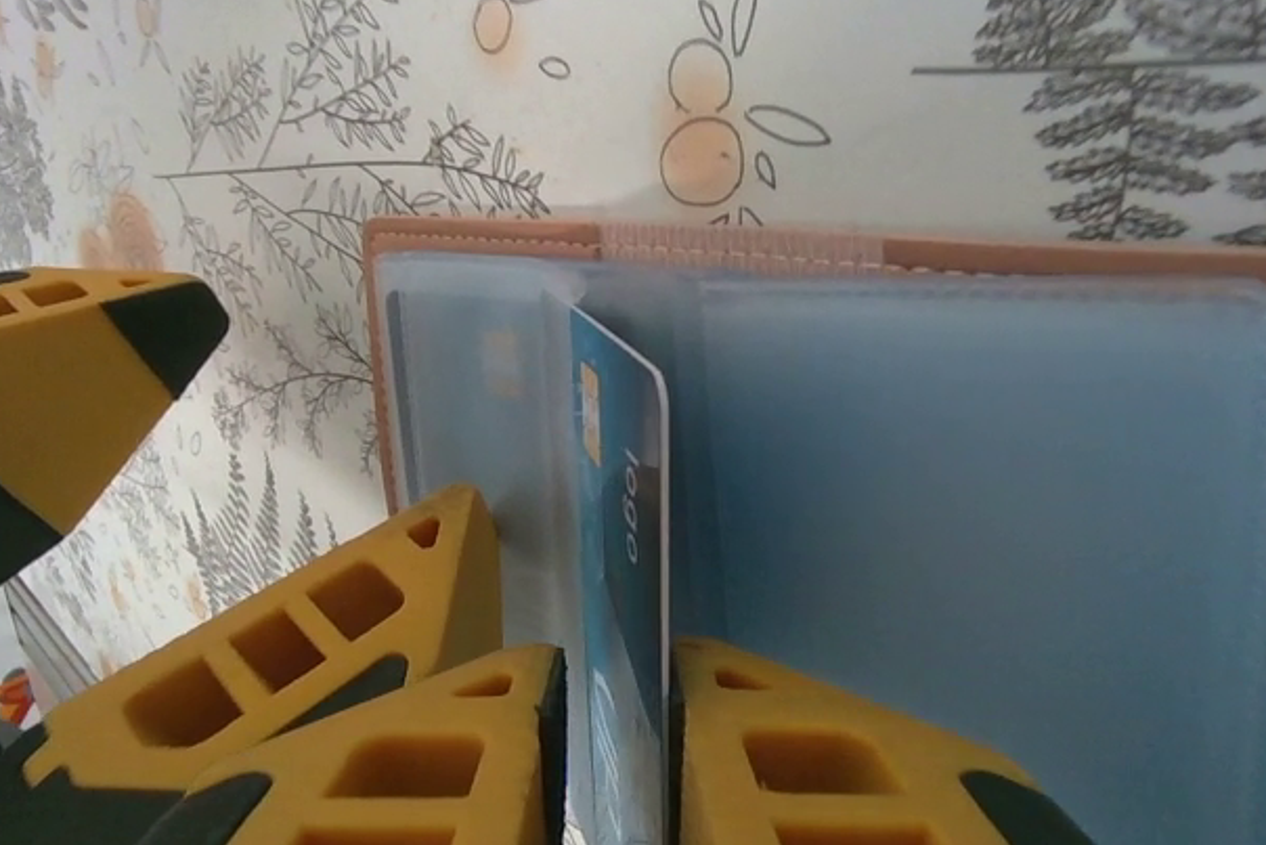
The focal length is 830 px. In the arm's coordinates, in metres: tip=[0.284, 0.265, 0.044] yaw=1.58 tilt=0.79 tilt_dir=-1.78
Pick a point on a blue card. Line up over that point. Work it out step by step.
Blue card: at (621, 430)
Going straight down, the gripper lands at: (729, 605)
Error right in the picture ≈ -0.007 m
Error up in the picture ≈ 0.027 m
Picture right, in the arm's axes = (cos(yaw), sin(yaw)) = (cos(1.58), sin(1.58)) = (-0.009, 1.000)
Picture up, in the arm's axes = (-sin(yaw), cos(yaw)) = (-1.000, -0.009)
Move = error right × picture right + error up × picture up = -0.007 × (-0.009, 1.000) + 0.027 × (-1.000, -0.009) = (-0.027, -0.007) m
Goal = tip + move = (0.284, 0.265) + (-0.027, -0.007) = (0.257, 0.258) m
Length of the move = √((-0.027)² + (-0.007)²) = 0.028 m
Lined up already (within 0.02 m)? 0.028 ≥ 0.02, so no
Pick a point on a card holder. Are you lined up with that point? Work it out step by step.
Card holder: at (975, 500)
Going straight down, the gripper lands at: (729, 605)
Error right in the picture ≈ 0.028 m
Error up in the picture ≈ 0.024 m
Picture right, in the arm's axes = (cos(yaw), sin(yaw)) = (cos(1.58), sin(1.58)) = (-0.009, 1.000)
Picture up, in the arm's axes = (-sin(yaw), cos(yaw)) = (-1.000, -0.009)
Move = error right × picture right + error up × picture up = 0.028 × (-0.009, 1.000) + 0.024 × (-1.000, -0.009) = (-0.024, 0.028) m
Goal = tip + move = (0.284, 0.265) + (-0.024, 0.028) = (0.260, 0.293) m
Length of the move = √((-0.024)² + 0.028²) = 0.037 m
Lined up (within 0.02 m)? 0.037 ≥ 0.02, so no
